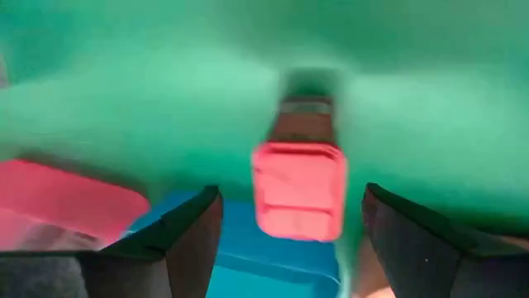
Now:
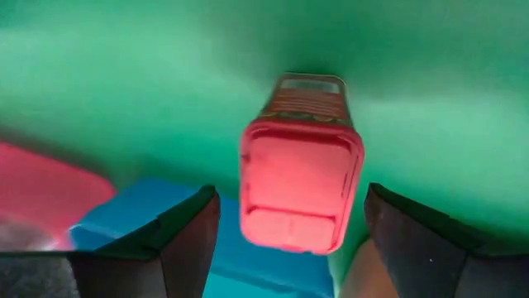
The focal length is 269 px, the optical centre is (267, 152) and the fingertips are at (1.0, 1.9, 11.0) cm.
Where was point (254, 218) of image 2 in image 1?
[268, 215]
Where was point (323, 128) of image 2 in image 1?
[314, 145]
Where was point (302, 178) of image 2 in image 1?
[303, 180]
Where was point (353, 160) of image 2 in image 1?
[338, 167]
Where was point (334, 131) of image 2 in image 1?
[322, 146]
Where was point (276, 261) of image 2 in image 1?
[289, 249]
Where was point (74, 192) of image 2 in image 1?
[118, 206]
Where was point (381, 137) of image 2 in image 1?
[380, 134]
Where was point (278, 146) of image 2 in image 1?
[281, 159]
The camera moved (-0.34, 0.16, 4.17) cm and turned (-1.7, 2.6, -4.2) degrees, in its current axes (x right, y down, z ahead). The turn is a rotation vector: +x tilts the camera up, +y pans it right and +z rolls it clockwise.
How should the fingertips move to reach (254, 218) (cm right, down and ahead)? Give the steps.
In image 1: (268, 215)
Lens distortion: small, but the parallax is too slight for a reliable depth
Estimated depth ≈ 12.5 cm
Right of the camera = (x - centre x) · depth / focal length = (254 - 267) · 12.5 / 269 = -0.6 cm
Down from the camera = (y - centre y) · depth / focal length = (218 - 152) · 12.5 / 269 = 3.1 cm
From the fingertips = (right, down, depth) - fingertips = (-0.6, 3.1, 12.5) - (1.0, 1.9, 11.0) = (-1.6, 1.2, 1.5) cm
Would the fingertips close on that exact spot? maybe
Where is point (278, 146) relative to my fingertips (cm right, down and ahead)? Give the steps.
In image 1: (281, 159)
Lens distortion: small
Without the rotation = (281, 159) rotated by (1.7, -2.6, 4.2) degrees = (269, 152)
Shift in x = 269 - 278 = -9 px, too small to triangulate
Estimated depth ≈ 10.5 cm
Right of the camera = (x - centre x) · depth / focal length = (278 - 267) · 10.5 / 269 = 0.4 cm
Down from the camera = (y - centre y) · depth / focal length = (146 - 152) · 10.5 / 269 = -0.2 cm
From the fingertips = (right, down, depth) - fingertips = (0.4, -0.2, 10.5) - (1.0, 1.9, 11.0) = (-0.6, -2.1, -0.5) cm
Would the fingertips close on that exact spot? no
